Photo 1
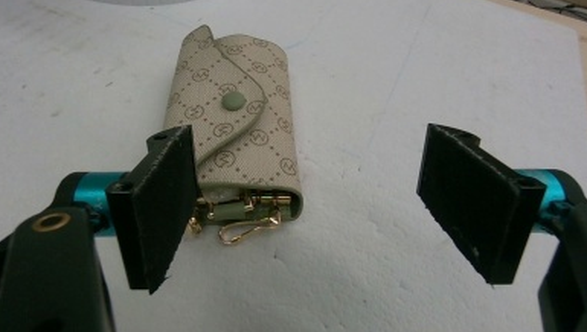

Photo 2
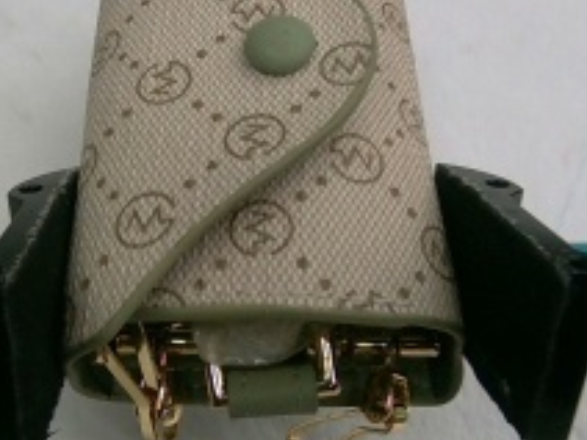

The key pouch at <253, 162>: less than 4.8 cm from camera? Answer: No.
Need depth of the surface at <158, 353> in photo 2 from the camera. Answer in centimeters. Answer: Around 8.8 cm.
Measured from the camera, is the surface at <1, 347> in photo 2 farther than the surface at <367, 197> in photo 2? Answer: No.
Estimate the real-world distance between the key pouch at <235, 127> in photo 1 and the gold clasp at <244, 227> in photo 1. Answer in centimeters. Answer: Looks like 4.3 cm.
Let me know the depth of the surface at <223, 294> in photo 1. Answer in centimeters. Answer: It's 12.6 cm away.
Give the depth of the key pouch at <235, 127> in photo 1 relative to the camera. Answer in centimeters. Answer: About 13.6 cm.
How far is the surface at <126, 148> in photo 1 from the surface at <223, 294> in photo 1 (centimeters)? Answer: Roughly 8.6 cm.
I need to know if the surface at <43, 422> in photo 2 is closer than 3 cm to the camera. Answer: No.
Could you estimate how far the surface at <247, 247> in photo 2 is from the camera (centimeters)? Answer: Depth: 8.7 cm.
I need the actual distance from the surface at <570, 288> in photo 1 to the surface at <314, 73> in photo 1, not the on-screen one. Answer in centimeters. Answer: About 17.7 cm.
